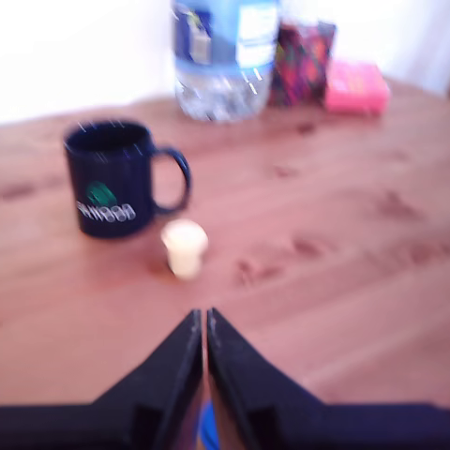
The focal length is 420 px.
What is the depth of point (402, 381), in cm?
29.4
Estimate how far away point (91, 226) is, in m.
0.411
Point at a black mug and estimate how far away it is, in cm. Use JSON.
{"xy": [119, 172], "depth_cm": 37.1}
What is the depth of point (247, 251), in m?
0.404
